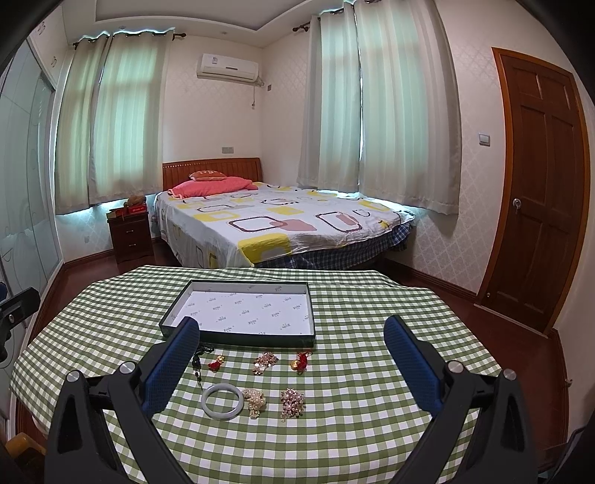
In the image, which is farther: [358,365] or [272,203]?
[272,203]

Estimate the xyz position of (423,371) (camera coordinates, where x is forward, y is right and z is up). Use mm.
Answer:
(69, 52, -44)

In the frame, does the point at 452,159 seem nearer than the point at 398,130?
Yes

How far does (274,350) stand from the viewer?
420 millimetres

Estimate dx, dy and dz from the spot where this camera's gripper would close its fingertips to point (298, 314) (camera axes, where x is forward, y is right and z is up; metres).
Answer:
(0.400, 0.021, -0.101)

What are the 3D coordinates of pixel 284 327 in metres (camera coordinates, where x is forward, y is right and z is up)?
(0.483, -0.012, -0.157)

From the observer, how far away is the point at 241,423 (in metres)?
0.265

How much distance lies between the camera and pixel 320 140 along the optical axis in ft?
6.863

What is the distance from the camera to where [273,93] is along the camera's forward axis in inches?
98.30

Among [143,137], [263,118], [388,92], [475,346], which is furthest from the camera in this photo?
[263,118]

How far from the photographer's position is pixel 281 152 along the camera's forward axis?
2683 millimetres

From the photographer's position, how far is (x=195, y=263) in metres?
1.209

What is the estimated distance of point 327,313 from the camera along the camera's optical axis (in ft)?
1.765

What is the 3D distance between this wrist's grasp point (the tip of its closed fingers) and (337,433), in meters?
0.260

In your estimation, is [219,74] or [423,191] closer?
[423,191]

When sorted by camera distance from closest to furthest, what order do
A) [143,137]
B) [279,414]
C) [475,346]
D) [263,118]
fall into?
1. [279,414]
2. [475,346]
3. [143,137]
4. [263,118]

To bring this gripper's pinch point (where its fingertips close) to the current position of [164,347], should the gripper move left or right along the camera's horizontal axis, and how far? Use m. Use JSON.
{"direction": "left", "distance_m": 0.053}

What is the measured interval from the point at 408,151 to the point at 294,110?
155.2 cm

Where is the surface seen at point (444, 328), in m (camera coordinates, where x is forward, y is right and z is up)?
(0.450, 0.386, -0.181)

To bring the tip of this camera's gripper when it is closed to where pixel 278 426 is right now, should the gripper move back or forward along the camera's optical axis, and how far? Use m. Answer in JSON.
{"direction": "forward", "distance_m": 0.137}

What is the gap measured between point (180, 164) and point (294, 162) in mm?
1372

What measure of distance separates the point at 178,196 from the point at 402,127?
2104 millimetres

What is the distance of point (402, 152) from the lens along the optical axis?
4.767 ft

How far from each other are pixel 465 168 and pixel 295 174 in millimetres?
1872

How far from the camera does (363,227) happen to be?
4.240 ft

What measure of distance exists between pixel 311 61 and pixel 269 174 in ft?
5.340

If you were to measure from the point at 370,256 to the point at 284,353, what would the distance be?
43.48 inches
